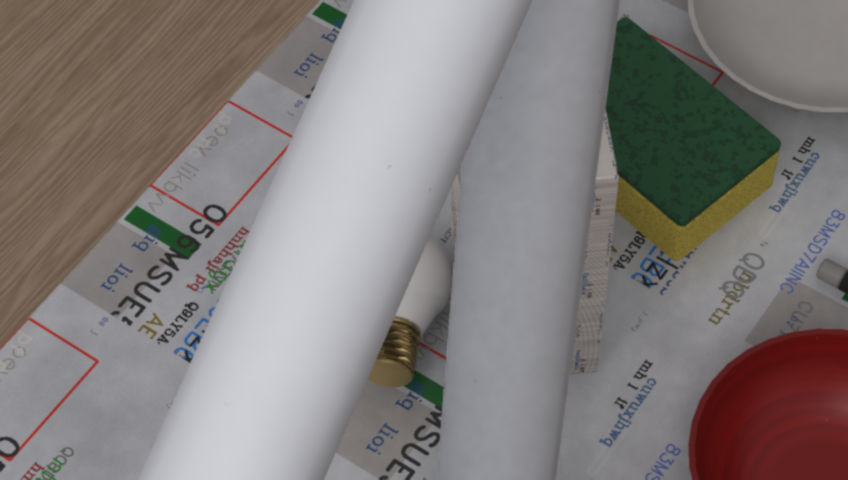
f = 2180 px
Query: From this vantage point, how far off is the spot at [750, 466]?
[A] 1.047 m [B] 1.732 m [C] 0.633 m
Result: [A]
Query: The spot at [750, 466] and the sponge at [679, 146]: distance?
[A] 0.171 m [B] 0.120 m
Result: [A]
Query: What's the as-the-crow-flies distance from the spot at [205, 467] to the spot at [753, 154]?
[A] 0.604 m [B] 0.414 m [C] 1.282 m [D] 0.880 m
Result: [A]
Query: how far away is the sponge at [679, 146] from the camera in this shot
[A] 0.509 m [B] 0.234 m [C] 2.423 m [D] 1.111 m
Result: [D]
Query: What distance is there between the spot at [449, 207] and the spot at [715, 117]?
[A] 0.310 m [B] 1.421 m [C] 0.145 m [D] 0.664 m
Result: [C]
